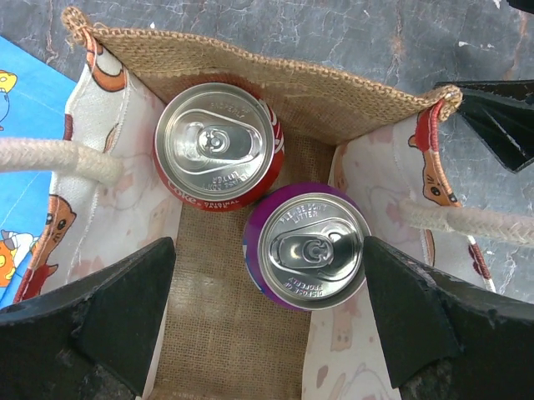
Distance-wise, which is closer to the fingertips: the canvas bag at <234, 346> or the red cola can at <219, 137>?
Pretty sure it's the red cola can.

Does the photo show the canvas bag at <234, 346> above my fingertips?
No.

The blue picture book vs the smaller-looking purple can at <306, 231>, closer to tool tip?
Should be the smaller-looking purple can.

